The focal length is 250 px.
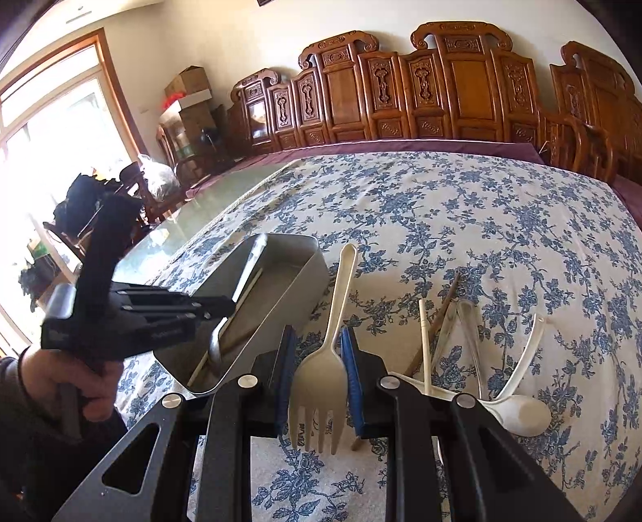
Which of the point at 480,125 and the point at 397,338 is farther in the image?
the point at 480,125

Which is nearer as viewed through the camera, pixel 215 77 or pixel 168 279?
pixel 168 279

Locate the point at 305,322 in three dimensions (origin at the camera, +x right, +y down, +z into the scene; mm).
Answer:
(-17, 66, 263)

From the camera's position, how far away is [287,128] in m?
1.518

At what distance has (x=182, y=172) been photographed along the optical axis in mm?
1562

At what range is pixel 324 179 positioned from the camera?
585 mm

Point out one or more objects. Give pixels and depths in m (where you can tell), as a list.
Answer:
- tray (286,298): 0.229 m
- blue floral cloth (462,210): 0.346 m
- cream plastic fork (324,364): 0.123 m
- white ladle spoon (518,410)

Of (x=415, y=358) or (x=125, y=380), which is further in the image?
(x=125, y=380)

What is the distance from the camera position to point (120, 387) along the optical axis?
0.244m

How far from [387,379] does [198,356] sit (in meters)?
0.258

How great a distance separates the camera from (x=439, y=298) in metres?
0.238

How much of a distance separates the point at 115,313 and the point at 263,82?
1851 millimetres

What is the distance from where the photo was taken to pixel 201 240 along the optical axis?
51.4 centimetres

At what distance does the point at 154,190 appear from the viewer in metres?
1.575

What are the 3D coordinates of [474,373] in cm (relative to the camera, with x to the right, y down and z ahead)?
(12.9, 9.3, 16.6)

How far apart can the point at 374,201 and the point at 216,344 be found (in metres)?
0.341

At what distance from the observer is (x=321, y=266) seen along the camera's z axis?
27.7 centimetres

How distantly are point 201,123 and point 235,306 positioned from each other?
2034 mm
